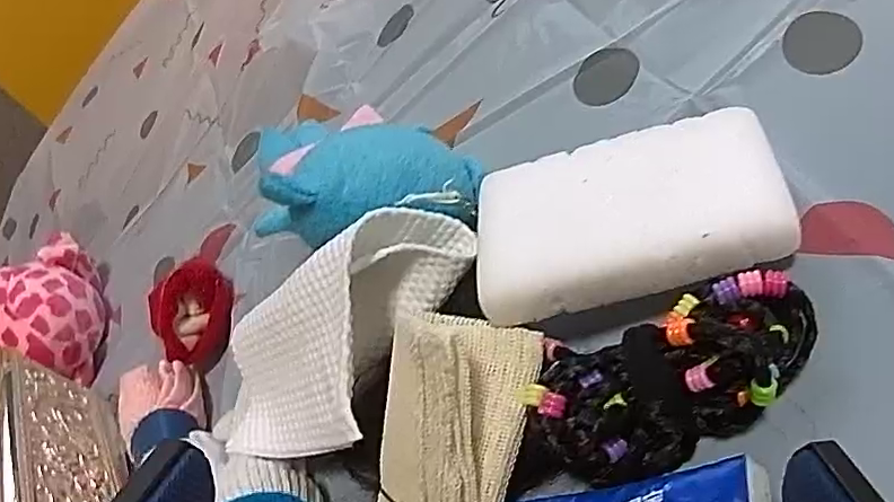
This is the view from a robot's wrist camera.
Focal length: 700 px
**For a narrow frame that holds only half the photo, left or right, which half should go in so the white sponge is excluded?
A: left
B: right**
A

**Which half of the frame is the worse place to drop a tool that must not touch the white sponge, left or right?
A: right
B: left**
A

